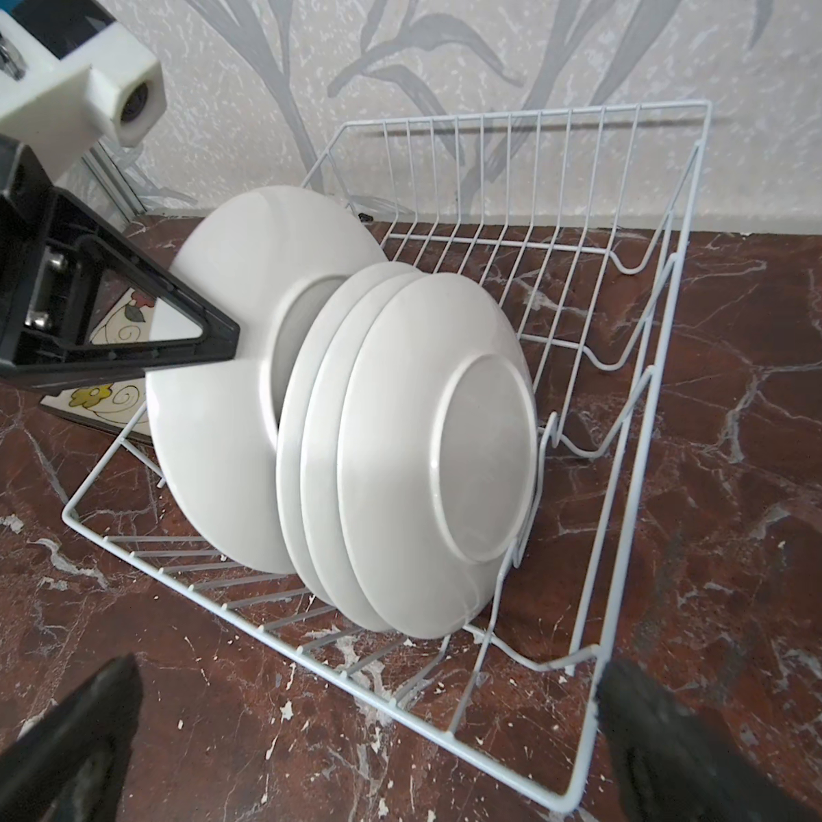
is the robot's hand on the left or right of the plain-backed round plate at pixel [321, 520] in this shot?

Right

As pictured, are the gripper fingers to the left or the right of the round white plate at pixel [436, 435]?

Left

